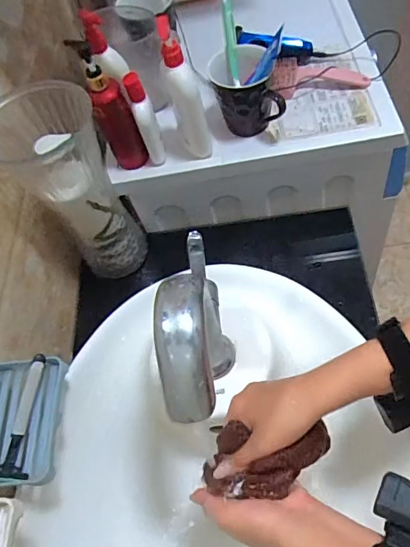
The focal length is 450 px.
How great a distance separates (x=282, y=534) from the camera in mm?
348

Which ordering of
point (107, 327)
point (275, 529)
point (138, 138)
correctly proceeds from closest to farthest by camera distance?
point (275, 529) → point (107, 327) → point (138, 138)

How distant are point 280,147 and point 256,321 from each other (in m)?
0.30

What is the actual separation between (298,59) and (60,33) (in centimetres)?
43.1

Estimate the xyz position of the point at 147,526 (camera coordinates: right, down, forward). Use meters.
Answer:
(-0.067, 0.301, 0.546)

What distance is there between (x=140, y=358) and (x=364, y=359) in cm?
32.1

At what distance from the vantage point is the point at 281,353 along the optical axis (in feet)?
1.71

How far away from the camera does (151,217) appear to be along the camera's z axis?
0.78m

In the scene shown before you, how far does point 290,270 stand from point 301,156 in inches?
7.12

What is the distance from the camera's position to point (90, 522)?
0.53 m

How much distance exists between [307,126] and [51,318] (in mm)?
485

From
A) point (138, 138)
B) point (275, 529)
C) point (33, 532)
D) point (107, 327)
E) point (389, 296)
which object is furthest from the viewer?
point (389, 296)

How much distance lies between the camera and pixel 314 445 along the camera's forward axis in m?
0.38

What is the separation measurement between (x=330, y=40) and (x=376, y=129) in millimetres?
464

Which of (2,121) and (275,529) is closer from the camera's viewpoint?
(275,529)

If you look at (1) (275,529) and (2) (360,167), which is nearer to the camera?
(1) (275,529)

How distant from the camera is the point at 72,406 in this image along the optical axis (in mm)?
557

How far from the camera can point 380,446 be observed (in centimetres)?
49.8

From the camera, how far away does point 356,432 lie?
1.703ft

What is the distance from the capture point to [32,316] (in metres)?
0.63

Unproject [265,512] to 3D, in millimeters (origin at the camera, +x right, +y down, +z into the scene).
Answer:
(50, 194, 363)

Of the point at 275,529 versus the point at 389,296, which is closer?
the point at 275,529

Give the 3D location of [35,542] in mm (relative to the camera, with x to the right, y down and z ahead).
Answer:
(-175, 280, 490)
